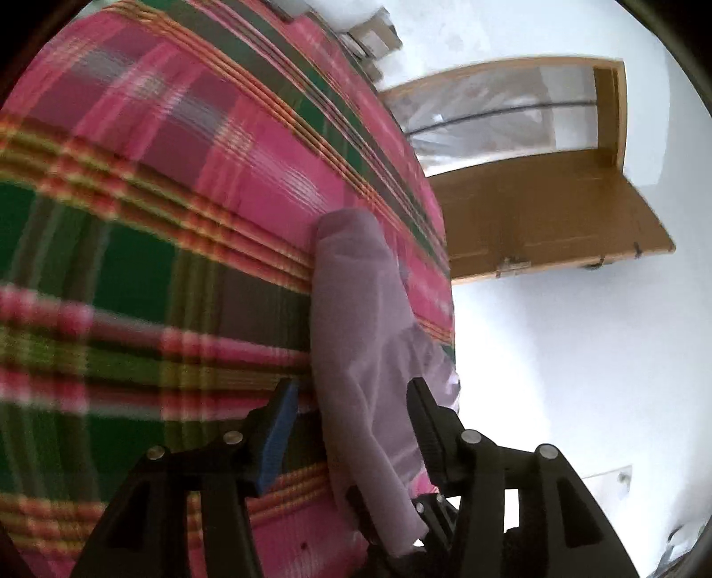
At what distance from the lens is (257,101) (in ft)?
0.492

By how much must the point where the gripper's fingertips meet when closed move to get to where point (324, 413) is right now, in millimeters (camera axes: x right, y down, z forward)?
(-16, 24, 20)

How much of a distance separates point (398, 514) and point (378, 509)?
0.043 ft

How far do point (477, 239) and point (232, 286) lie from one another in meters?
1.444

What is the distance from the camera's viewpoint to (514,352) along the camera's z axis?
1.296 metres

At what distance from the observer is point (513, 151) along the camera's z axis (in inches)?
61.48

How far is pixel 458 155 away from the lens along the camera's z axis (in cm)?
172.8

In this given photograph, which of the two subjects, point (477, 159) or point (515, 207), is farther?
point (477, 159)

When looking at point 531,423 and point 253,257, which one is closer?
point 253,257

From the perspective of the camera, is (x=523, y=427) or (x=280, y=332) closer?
(x=280, y=332)

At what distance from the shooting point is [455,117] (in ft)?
4.630

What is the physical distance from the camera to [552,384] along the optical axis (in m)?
1.120

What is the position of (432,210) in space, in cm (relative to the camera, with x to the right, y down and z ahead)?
(20.8, -26.6, 64.9)

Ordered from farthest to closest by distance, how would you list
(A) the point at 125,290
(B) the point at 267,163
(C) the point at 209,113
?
(B) the point at 267,163 > (C) the point at 209,113 > (A) the point at 125,290

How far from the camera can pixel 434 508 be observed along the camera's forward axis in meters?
0.166

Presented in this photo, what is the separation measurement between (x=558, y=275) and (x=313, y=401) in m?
1.626

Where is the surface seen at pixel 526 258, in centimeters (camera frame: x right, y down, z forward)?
(84.1, -26.3, 110.0)

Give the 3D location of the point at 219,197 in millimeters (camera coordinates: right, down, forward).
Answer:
(-72, -62, 124)

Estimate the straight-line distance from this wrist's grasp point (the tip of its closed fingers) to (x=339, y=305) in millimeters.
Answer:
57

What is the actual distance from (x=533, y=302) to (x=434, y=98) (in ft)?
4.646

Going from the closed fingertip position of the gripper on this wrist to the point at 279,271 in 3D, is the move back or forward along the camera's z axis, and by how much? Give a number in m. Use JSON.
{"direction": "forward", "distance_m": 0.029}

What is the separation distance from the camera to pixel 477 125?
56.08 inches

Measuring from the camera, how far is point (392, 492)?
128 mm

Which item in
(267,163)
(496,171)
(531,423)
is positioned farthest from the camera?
(496,171)

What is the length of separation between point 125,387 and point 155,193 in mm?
85

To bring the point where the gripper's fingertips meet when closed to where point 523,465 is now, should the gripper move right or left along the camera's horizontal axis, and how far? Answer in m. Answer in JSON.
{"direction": "right", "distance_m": 0.055}

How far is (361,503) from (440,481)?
9.1 centimetres
